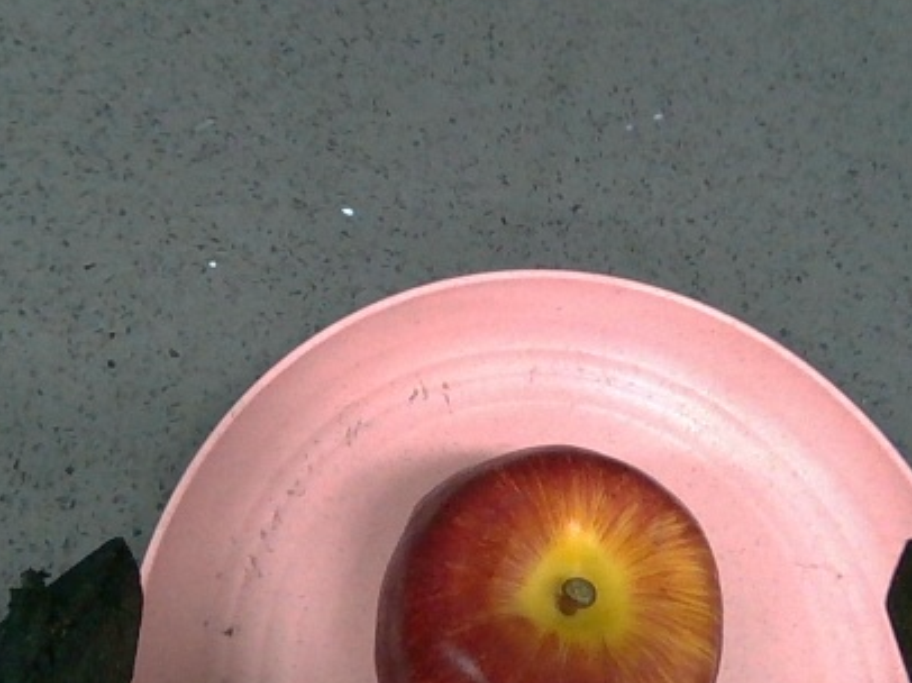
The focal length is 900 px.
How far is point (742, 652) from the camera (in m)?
0.25
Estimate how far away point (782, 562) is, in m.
0.26
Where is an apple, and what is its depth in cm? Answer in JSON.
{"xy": [549, 603], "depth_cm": 17.7}
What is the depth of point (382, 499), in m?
0.25
